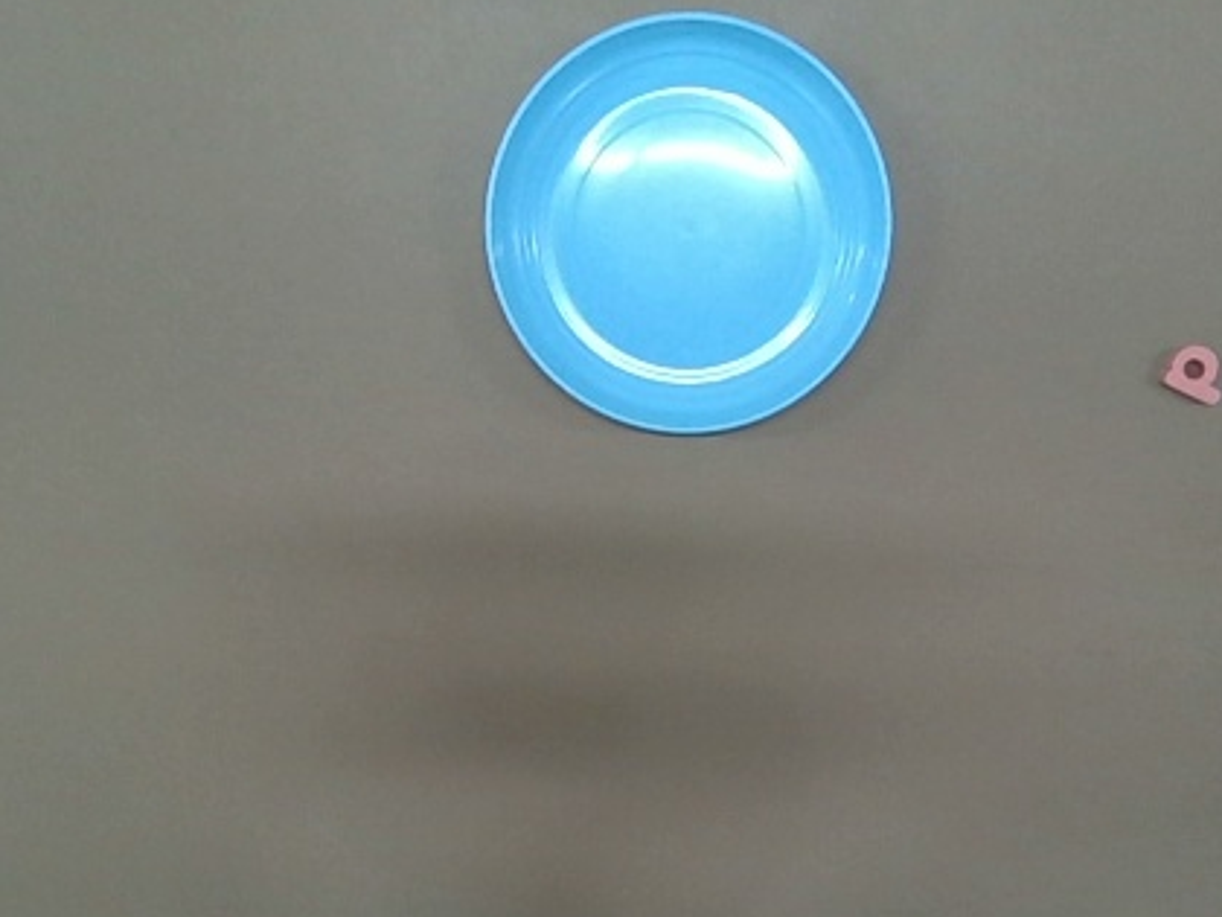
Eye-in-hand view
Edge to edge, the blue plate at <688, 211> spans 7.7 in.
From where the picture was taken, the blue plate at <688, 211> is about 22.1 in away.
